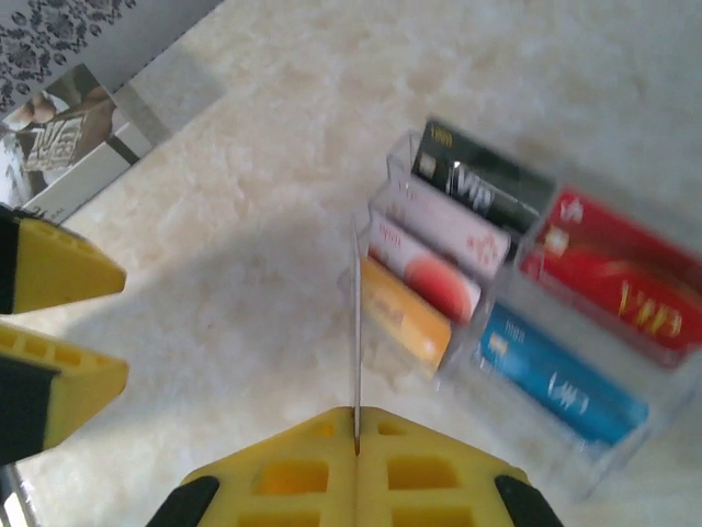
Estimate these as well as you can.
Q: Quick one: depth of point (x=561, y=230) (mm)? Just the number.
A: 220
Q: Distance of point (x=362, y=108) relative to the rack @ (x=570, y=439) (mm)? Just the number.
A: 338
Q: distance from point (x=81, y=395) to point (x=561, y=230) (mm)? Just the number.
A: 231
Q: If I'm looking through this camera, how far away is the rack @ (x=570, y=439) (mm)? Just the number.
A: 236
Q: How far is point (x=121, y=47) from me, looking through this camera (mm)? Just the number.
A: 592
Q: Could you check which is nearer to the camera, point (x=126, y=417) or point (x=140, y=137)?
A: point (x=126, y=417)
